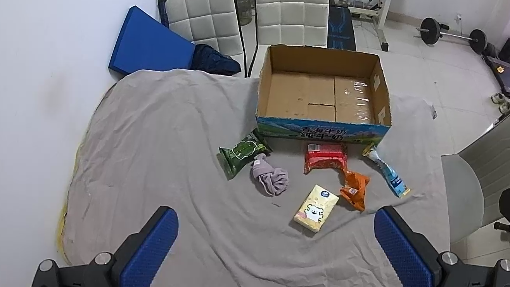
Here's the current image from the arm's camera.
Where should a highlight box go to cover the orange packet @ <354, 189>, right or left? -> Right
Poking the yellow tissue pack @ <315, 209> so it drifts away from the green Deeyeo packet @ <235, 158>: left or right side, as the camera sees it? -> Left
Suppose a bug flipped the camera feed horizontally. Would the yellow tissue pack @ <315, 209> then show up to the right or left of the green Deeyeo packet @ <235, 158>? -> Left
